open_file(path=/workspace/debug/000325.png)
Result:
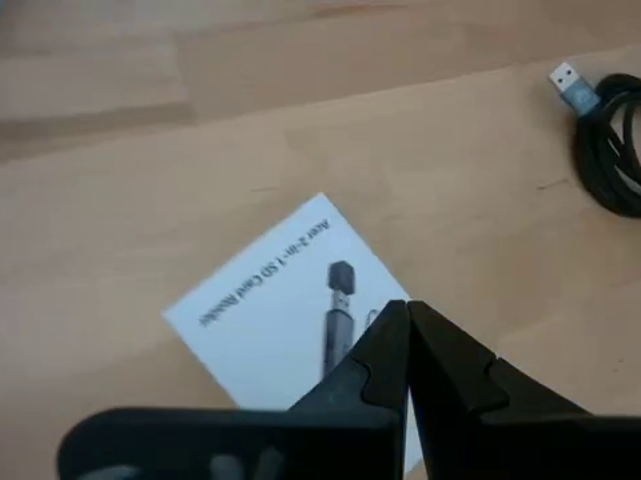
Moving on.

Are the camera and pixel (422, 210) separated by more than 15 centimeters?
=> yes
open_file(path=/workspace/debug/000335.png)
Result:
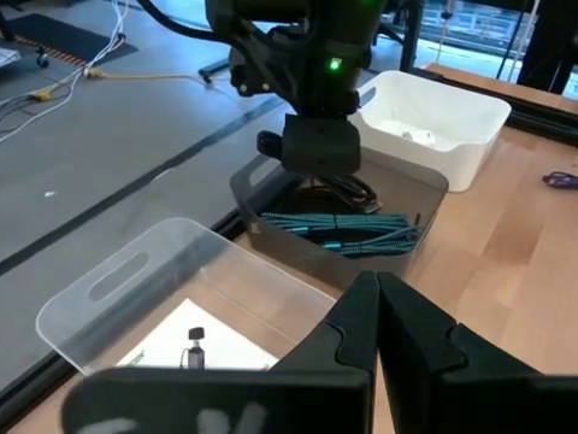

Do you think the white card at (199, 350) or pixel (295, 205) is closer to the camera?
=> the white card at (199, 350)
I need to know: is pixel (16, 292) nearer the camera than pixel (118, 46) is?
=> yes
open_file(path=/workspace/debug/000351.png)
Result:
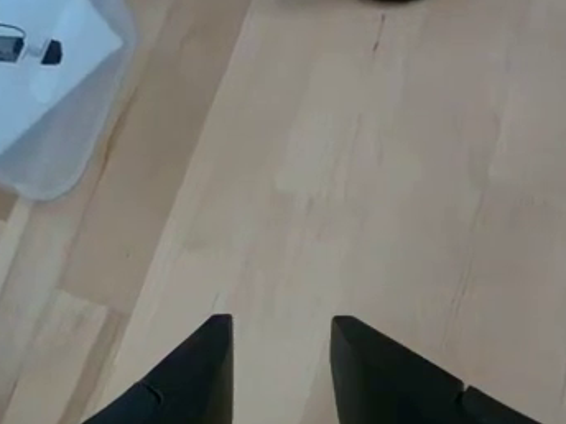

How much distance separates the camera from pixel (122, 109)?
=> approximately 29.3 centimeters
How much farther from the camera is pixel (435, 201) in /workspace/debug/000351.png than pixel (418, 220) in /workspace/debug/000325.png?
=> 3.5 centimeters
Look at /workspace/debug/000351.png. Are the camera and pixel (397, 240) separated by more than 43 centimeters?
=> no
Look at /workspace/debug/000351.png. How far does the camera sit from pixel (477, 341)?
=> approximately 23.0 centimeters
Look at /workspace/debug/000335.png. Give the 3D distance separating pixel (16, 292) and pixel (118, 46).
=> approximately 248.7 centimeters
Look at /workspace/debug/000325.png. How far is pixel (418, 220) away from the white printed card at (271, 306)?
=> approximately 8.7 centimeters
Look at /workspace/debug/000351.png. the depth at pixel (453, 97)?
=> approximately 26.9 centimeters
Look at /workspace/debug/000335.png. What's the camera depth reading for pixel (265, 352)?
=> approximately 32.4 centimeters
